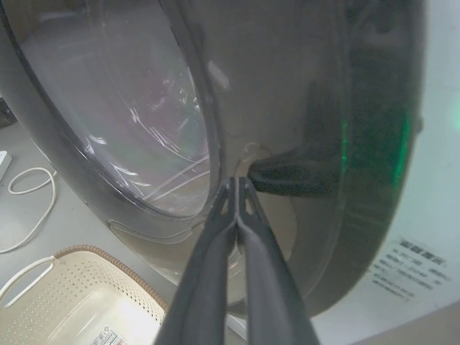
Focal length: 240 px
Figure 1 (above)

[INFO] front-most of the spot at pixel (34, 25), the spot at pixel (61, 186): the spot at pixel (34, 25)
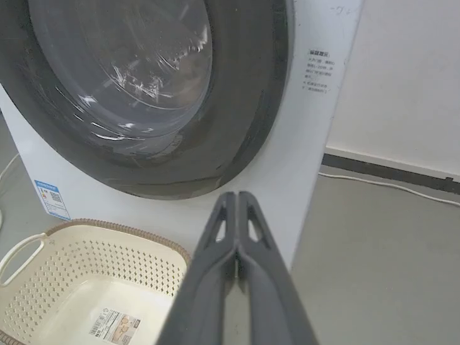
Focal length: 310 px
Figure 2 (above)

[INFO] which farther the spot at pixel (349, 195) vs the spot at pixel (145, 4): the spot at pixel (349, 195)
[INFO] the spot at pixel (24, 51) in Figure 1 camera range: 0.273 meters
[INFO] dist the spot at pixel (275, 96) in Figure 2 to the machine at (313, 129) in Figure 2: 0.088 meters
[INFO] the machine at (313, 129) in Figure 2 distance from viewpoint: 0.401 meters
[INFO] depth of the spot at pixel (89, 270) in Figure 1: 0.501 meters
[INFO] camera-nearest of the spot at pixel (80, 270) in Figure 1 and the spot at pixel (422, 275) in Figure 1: the spot at pixel (422, 275) in Figure 1
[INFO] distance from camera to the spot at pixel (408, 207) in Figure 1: 0.103 meters
